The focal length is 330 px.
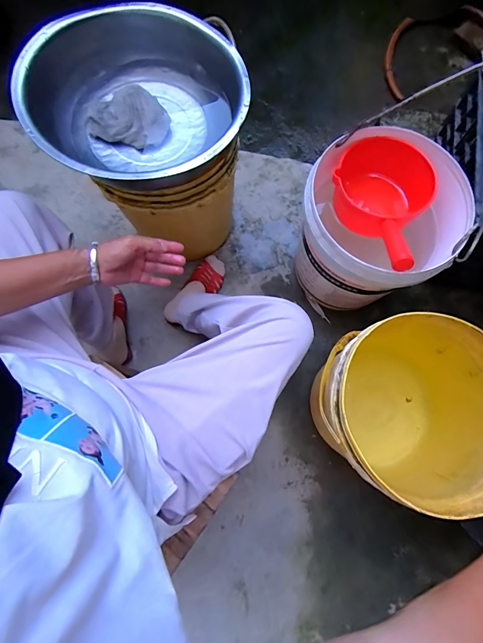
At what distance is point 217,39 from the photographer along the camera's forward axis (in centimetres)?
55.0

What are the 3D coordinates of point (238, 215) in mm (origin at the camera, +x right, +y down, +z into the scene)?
(-5, -320, 986)

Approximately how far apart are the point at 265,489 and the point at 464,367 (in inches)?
20.72

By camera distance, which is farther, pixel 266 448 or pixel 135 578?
pixel 266 448

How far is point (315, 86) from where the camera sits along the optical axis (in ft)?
4.278

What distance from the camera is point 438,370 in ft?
2.147

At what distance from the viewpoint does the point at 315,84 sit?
130.3cm

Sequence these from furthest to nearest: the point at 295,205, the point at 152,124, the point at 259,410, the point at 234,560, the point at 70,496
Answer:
the point at 295,205, the point at 234,560, the point at 152,124, the point at 259,410, the point at 70,496

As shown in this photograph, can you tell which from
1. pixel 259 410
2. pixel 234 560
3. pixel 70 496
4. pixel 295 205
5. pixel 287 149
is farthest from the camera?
pixel 287 149

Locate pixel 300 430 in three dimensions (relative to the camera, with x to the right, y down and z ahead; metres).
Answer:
(0.151, 0.268, 0.840)

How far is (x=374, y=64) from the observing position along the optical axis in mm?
1321

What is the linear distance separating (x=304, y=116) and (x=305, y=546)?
145.0 cm

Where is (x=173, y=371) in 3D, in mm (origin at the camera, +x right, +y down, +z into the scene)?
(-97, 72, 510)

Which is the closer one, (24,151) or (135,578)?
(135,578)

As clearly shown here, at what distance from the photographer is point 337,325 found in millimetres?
920

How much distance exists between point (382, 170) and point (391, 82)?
0.955m

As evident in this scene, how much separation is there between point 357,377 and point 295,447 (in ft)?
0.781

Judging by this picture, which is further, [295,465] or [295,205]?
[295,205]

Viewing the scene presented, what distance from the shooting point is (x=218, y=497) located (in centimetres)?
53.4

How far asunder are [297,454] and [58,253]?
67.7 cm

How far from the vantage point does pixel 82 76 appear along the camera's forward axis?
0.619 metres

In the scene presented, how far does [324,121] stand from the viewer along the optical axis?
1322 millimetres

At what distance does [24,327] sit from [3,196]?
0.231 meters
